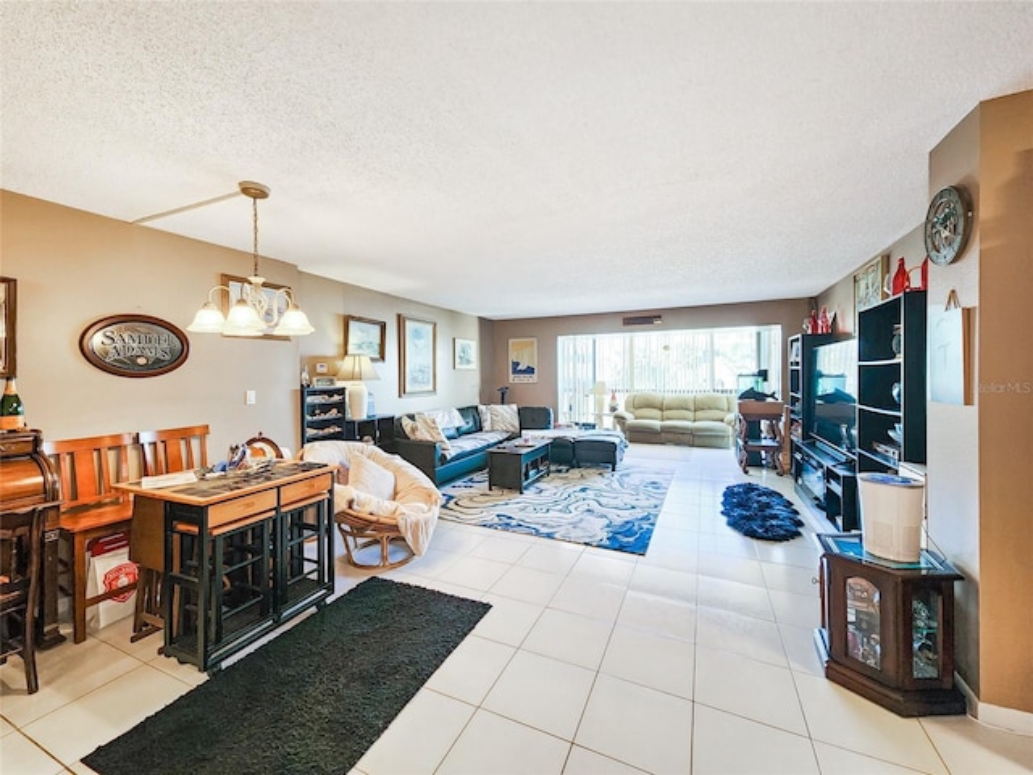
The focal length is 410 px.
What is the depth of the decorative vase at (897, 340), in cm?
292.4
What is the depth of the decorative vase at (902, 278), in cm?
315.5
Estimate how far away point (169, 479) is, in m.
2.20
